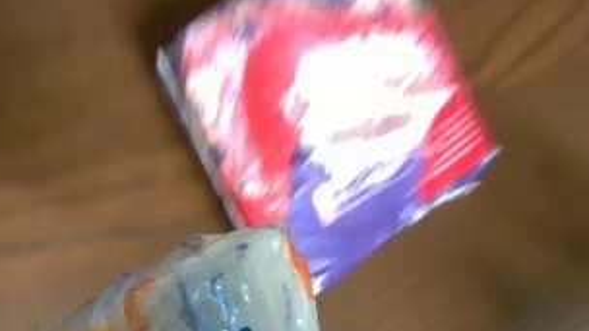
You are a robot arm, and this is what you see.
> Along the viewing direction, how far away is the spot at pixel x=347, y=202?
Judging by eye, the spot at pixel x=347, y=202 is 10.4 inches from the camera.
> Could you check if the spot at pixel x=433, y=97 is closer to the camera than 4.9 inches? True or false?
false
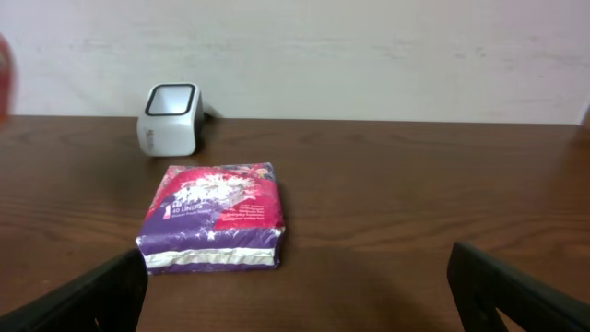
> Along the viewing direction, how far away is the spot at pixel x=160, y=235?
Judging by eye, the spot at pixel x=160, y=235 is 10.2 inches from the camera.
> Could you check if the spot at pixel x=329, y=16 is closer to the camera than 25 inches? True or false?
true
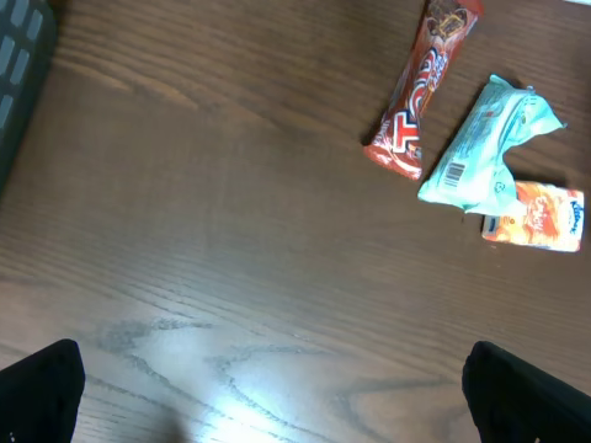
> Along the viewing direction, how far away is the spot at pixel x=100, y=363?
Judging by eye, the spot at pixel x=100, y=363 is 13.6 inches from the camera.
> Could you check if the spot at pixel x=35, y=406 is closer to the camera than 2 inches? True or false?
false
